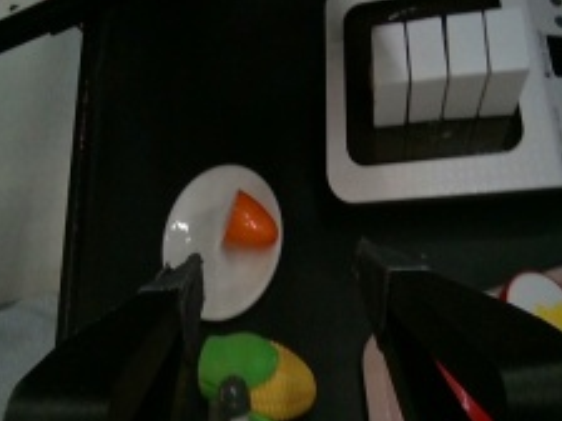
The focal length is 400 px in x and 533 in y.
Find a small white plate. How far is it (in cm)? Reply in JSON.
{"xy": [234, 279], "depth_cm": 30.2}
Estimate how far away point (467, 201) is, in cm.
28.0
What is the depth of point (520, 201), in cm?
27.1
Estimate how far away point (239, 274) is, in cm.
30.2
